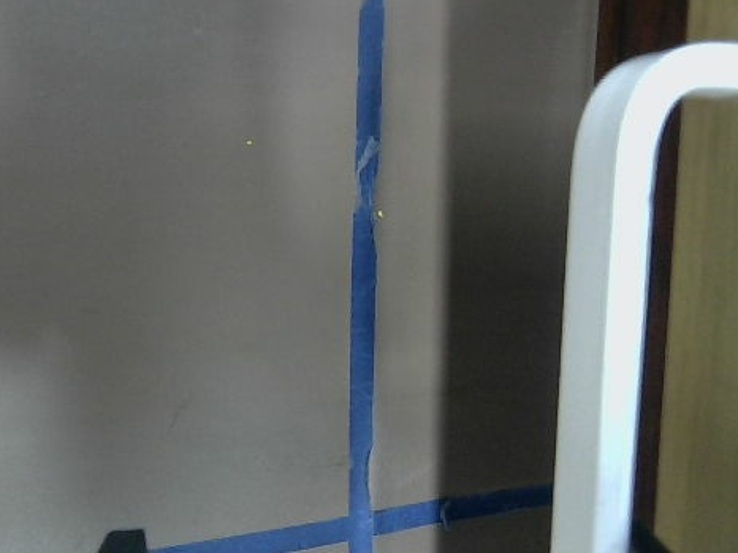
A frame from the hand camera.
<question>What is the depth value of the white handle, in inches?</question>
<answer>5.4 inches</answer>
